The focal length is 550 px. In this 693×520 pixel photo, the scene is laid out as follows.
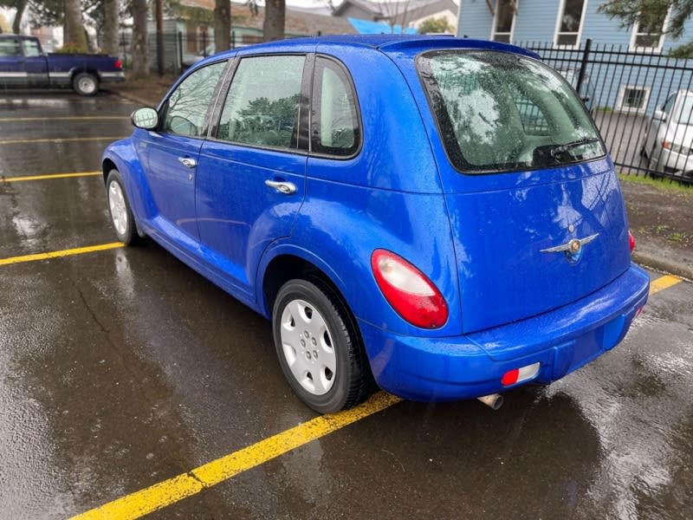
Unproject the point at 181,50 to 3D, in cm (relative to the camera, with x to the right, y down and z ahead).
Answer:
(-715, -906, 2384)

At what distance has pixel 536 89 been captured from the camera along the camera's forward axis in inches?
112

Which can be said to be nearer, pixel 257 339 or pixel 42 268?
pixel 257 339

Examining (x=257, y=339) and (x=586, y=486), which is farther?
(x=257, y=339)

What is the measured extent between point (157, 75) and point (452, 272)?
933 inches

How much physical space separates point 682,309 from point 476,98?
2.89m

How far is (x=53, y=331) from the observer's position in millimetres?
3586

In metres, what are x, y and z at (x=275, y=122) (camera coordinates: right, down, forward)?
(-0.38, -0.74, 2.96)

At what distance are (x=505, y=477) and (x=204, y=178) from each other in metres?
2.37

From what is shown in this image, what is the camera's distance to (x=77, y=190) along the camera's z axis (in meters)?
6.94

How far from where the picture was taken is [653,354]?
360 centimetres

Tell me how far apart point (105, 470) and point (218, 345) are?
3.81 ft

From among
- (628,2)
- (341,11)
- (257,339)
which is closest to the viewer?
(257,339)

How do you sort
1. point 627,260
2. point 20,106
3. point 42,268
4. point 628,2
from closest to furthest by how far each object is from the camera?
point 627,260 < point 42,268 < point 628,2 < point 20,106

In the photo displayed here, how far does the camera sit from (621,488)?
2434mm

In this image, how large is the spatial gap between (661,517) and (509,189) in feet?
4.95

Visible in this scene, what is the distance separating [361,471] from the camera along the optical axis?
248 cm

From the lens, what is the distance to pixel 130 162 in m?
4.46

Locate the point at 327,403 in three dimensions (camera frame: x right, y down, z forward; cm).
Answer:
(-10, 72, 275)

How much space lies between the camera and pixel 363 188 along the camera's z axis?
238cm

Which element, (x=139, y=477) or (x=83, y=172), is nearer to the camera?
(x=139, y=477)

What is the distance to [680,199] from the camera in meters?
7.09

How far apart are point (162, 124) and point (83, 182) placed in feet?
13.0
